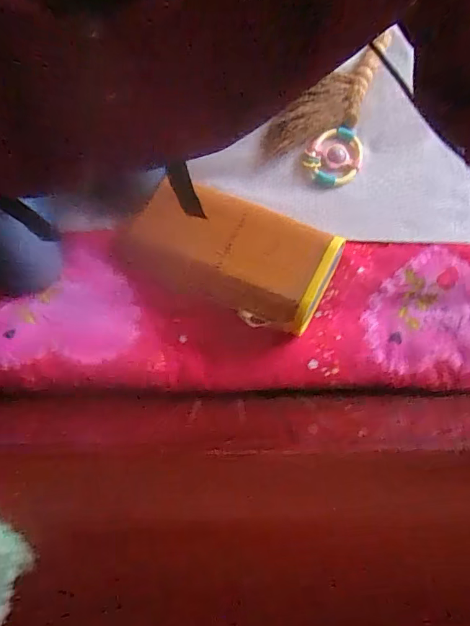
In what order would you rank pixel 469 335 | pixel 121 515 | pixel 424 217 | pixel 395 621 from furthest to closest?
pixel 424 217, pixel 469 335, pixel 121 515, pixel 395 621

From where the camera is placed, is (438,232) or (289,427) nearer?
(289,427)

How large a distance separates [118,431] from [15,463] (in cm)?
14.7

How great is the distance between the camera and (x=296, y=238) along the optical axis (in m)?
0.723

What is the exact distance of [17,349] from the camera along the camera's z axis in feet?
2.319

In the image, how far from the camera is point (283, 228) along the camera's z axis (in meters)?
0.735

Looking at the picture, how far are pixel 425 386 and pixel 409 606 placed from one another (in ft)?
0.978

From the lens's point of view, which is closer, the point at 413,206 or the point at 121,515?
the point at 121,515

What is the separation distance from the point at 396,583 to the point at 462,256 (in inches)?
20.05

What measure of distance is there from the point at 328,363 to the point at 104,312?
0.367 metres

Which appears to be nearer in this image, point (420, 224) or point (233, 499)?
point (233, 499)

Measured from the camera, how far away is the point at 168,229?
30.69 inches

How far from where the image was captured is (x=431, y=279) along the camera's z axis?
770 millimetres

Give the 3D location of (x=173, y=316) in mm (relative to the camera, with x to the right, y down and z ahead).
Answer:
(-100, 6, 757)

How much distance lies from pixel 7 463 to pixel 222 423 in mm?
314

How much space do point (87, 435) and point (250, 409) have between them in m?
0.249

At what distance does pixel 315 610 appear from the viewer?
0.610 metres

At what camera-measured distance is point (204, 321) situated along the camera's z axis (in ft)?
2.467

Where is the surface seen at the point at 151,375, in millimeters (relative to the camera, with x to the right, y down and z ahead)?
(-133, 100, 736)

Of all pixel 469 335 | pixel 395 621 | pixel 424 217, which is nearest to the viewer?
pixel 395 621

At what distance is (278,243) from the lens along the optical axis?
73.4 cm

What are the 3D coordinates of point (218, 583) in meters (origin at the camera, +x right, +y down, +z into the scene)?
(-0.022, 0.369, 0.631)

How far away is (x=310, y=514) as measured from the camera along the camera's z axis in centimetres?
67.3
